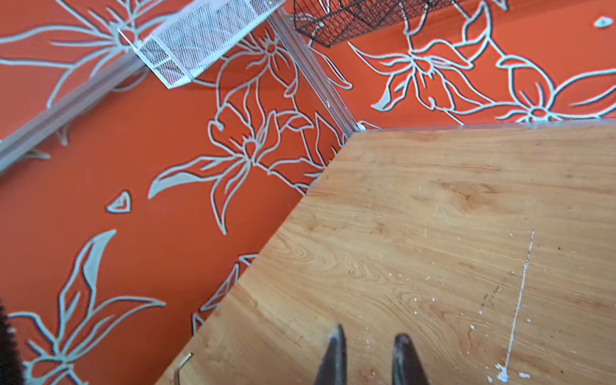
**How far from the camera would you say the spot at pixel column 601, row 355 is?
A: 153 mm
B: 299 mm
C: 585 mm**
B: 299 mm

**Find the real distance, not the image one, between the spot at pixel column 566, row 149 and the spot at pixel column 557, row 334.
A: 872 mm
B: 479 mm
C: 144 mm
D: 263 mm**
D: 263 mm

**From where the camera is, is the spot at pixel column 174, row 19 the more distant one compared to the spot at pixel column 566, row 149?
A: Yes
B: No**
A: Yes

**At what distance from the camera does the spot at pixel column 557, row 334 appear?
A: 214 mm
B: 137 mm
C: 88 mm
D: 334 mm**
D: 334 mm

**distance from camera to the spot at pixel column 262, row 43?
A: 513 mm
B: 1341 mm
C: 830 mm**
C: 830 mm

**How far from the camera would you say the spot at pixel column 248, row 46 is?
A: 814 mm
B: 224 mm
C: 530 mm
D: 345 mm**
A: 814 mm

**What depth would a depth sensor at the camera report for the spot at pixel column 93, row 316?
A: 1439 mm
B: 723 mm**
B: 723 mm

